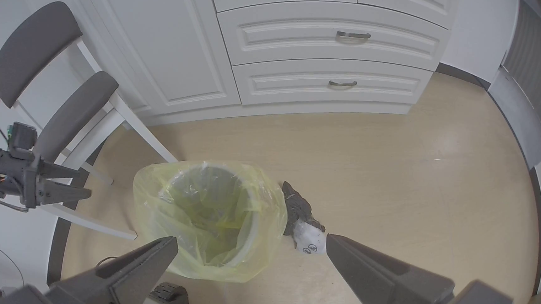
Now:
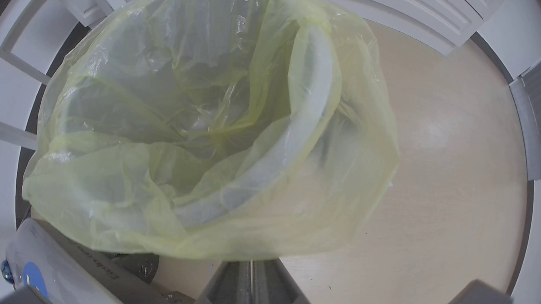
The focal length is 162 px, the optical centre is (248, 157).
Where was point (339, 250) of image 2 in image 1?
[312, 296]
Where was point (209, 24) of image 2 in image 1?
[216, 191]
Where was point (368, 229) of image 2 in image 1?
[333, 280]
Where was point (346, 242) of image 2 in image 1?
[316, 290]
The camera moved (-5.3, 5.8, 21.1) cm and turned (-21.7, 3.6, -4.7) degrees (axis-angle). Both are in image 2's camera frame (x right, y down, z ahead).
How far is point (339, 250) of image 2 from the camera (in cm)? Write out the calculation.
In image 1: (312, 296)
Lens distortion: too large to triangulate
Depth by eye ≈ 26.7 cm
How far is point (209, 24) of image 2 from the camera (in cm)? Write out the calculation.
In image 1: (216, 191)
Lens distortion: too large to triangulate
Depth by eye ≈ 12.0 cm
